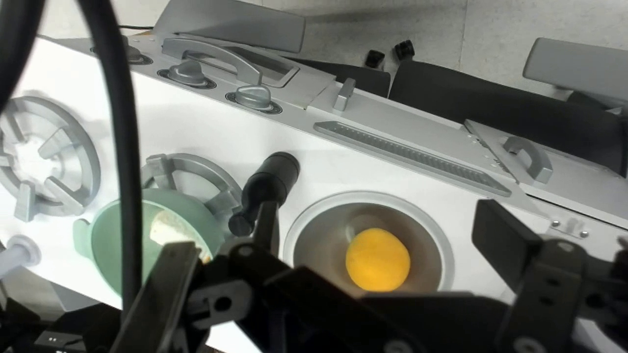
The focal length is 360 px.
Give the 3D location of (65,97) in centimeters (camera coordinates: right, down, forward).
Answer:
(-24.3, -7.8, 35.2)

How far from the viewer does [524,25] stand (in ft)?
3.361

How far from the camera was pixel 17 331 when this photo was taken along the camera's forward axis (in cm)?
178.3

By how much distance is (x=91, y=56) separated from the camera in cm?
33.4

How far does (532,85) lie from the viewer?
1.071m

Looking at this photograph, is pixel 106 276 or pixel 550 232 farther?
pixel 550 232

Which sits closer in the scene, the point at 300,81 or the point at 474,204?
the point at 474,204

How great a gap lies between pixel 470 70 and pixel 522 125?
49.6cm

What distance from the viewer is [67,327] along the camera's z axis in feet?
4.283

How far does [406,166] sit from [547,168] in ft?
0.677

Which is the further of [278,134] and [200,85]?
[200,85]

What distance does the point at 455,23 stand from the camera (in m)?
1.057

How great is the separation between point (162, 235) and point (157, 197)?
0.043m

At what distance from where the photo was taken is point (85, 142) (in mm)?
360

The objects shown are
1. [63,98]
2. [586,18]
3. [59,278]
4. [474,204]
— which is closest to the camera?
[474,204]

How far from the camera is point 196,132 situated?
34.0 cm

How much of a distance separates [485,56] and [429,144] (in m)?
0.832

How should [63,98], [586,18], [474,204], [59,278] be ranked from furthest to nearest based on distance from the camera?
1. [586,18]
2. [59,278]
3. [63,98]
4. [474,204]

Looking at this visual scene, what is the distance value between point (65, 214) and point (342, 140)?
1.020ft

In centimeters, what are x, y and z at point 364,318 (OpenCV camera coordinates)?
(1.1, 3.1, 7.9)

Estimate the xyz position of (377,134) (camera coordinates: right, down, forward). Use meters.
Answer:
(0.069, -0.046, 0.390)

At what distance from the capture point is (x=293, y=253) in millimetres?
368

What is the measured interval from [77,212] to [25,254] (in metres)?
0.126
